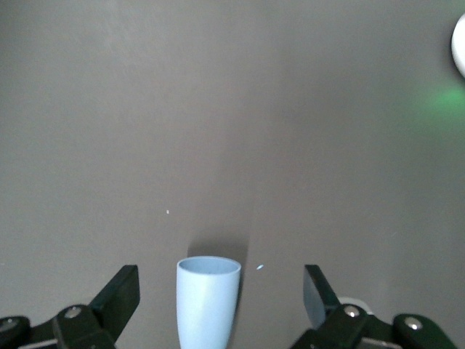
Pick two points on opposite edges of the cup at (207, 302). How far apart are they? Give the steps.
Physical size ≈ 6.8 cm
Opposite edges: (176, 302), (236, 302)
Size in pixels = 236 - 176 = 60 px
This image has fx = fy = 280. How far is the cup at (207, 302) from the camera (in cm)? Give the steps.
Depth = focal length * physical size / size in pixels = 280 * 6.8 / 60 = 31.7 cm
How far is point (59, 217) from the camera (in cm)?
35.8
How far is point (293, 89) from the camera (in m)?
0.437
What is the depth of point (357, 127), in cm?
44.9
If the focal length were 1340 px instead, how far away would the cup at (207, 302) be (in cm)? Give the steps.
Depth = focal length * physical size / size in pixels = 1340 * 6.8 / 60 = 151.9 cm
